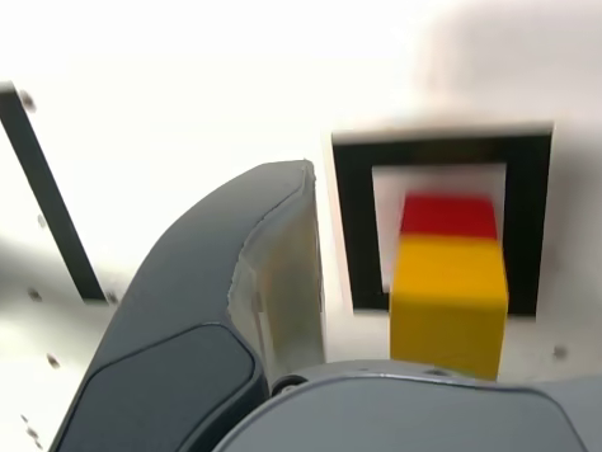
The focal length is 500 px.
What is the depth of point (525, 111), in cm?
21.0
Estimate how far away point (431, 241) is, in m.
0.206
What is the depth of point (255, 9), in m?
0.217
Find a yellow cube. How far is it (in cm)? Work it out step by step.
Position in the image: (448, 290)
Opposite edges: (392, 295), (506, 311)
Size in the image = √((506 - 392)² + (311 - 295)²) = 115 px
Physical size ≈ 4.0 cm
Distance = focal length × physical size / size in the image = 500 × 4.0 / 115 = 17.4 cm
